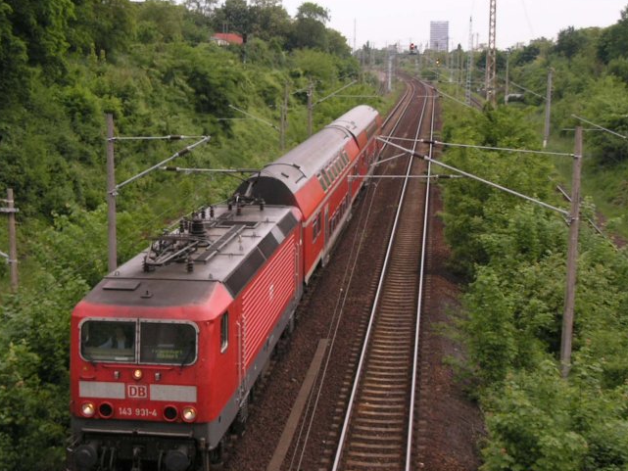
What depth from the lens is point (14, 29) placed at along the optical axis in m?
29.9

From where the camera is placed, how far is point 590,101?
5624 centimetres

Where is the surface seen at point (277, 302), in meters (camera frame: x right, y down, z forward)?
(-0.79, 1.45, 17.77)

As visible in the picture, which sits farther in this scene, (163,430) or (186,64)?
(186,64)

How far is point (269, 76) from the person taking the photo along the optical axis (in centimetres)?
6810

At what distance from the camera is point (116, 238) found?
18.3m

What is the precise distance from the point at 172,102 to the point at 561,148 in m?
28.2

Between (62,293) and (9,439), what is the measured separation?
11.8 ft

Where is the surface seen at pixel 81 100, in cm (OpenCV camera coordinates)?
(-1035, -603, 3616)

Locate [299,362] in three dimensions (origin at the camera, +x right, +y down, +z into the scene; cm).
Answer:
(-35, 302, 1945)

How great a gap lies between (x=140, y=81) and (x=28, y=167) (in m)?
15.3

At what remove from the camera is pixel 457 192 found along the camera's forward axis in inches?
1133

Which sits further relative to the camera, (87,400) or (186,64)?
(186,64)

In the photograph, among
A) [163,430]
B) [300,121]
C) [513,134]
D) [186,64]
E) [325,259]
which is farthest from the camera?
[300,121]

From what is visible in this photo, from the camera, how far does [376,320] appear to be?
22.8 m

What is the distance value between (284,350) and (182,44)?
3486 centimetres

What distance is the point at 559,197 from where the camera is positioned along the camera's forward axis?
129 ft

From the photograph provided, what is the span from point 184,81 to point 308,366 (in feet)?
107

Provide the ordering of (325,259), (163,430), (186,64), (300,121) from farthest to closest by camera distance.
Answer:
1. (300,121)
2. (186,64)
3. (325,259)
4. (163,430)

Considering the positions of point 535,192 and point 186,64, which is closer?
point 535,192

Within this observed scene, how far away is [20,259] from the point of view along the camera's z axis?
27590 millimetres

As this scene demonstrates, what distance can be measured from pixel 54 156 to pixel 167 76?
57.1ft

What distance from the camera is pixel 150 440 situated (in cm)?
1266
